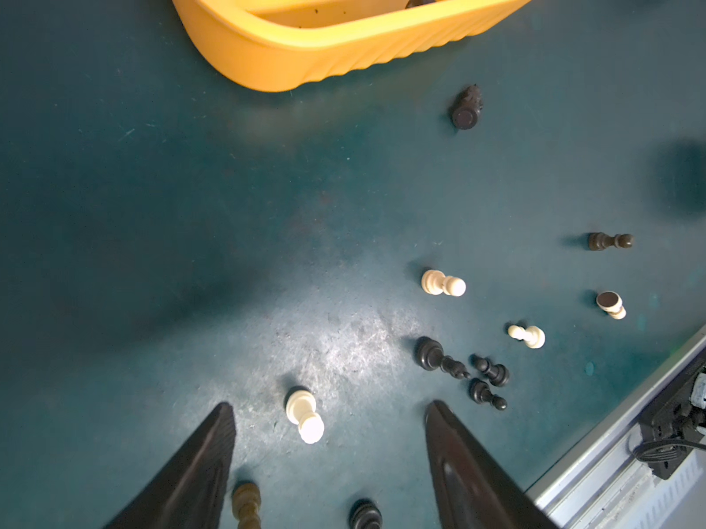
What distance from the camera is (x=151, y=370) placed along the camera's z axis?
13.9 cm

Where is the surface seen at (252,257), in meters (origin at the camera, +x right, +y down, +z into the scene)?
(-0.055, -0.004, 0.158)

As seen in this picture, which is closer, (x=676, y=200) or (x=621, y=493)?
(x=621, y=493)

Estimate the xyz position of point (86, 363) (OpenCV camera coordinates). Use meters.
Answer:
(-0.123, 0.043, 0.128)

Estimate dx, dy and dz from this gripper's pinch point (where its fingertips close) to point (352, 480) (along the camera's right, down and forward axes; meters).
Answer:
(0.007, 0.078, 0.093)

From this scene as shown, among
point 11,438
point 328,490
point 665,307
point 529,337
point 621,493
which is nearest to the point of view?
point 11,438

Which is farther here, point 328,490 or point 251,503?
point 328,490

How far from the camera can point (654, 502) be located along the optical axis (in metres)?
0.330

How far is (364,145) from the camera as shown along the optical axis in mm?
184

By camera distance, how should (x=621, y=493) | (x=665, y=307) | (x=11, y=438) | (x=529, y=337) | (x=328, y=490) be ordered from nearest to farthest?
(x=11, y=438), (x=328, y=490), (x=529, y=337), (x=621, y=493), (x=665, y=307)

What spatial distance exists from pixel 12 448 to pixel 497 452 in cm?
29.1

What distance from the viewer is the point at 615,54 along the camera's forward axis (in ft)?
0.938

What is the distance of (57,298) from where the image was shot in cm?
12.3

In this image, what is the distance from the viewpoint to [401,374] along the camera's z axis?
20.1 cm

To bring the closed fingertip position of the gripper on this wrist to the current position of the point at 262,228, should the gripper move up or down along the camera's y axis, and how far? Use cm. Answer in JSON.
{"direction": "up", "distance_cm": 6.7}

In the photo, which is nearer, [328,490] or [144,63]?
[144,63]

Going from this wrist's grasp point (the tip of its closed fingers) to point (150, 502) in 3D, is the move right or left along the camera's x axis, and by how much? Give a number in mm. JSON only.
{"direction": "left", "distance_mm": 33}

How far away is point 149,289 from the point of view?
0.451 feet

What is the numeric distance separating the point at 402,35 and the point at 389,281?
4.82 inches

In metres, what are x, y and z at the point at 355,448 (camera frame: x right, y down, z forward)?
(0.001, 0.108, 0.188)

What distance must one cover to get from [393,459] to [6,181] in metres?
0.248

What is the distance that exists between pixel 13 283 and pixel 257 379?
11.6cm

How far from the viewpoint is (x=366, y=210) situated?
186mm

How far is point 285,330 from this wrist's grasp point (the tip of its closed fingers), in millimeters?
78

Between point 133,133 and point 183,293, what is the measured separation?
2.99 inches

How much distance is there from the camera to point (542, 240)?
25.4cm

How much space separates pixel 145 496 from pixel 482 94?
0.875 feet
